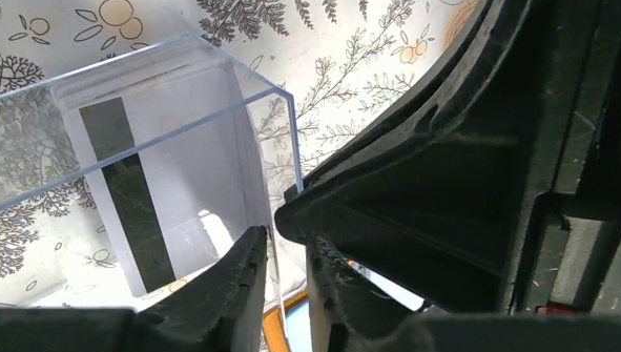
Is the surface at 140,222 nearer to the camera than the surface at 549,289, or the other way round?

the surface at 549,289

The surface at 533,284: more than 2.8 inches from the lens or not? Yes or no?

yes

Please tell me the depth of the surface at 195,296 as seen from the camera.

3.4 inches

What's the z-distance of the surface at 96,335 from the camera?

1.3 inches

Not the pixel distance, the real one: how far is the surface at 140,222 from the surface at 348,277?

3.7 inches

